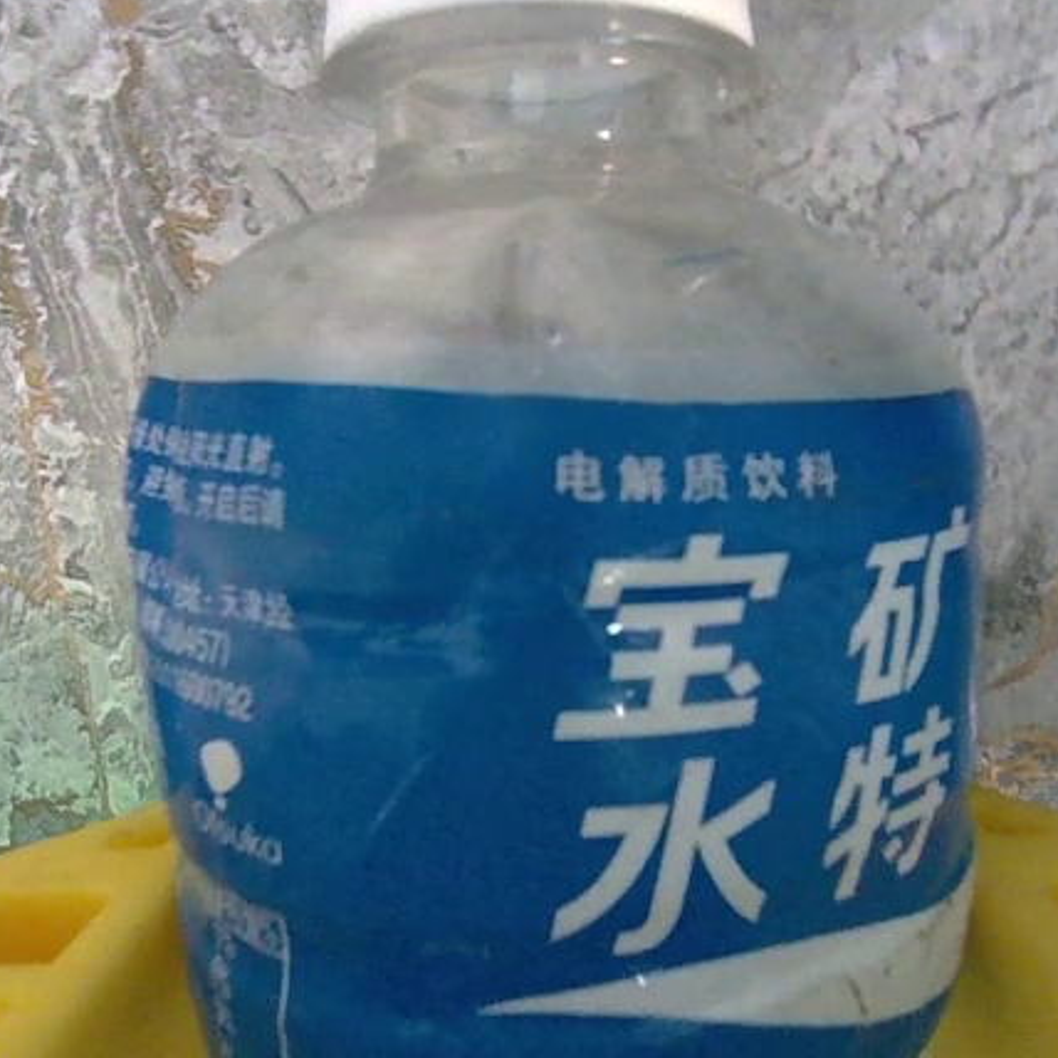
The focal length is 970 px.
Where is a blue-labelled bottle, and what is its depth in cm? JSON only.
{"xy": [554, 475], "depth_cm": 5.4}
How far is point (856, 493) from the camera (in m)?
0.057
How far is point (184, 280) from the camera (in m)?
0.121
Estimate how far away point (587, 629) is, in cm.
5.3
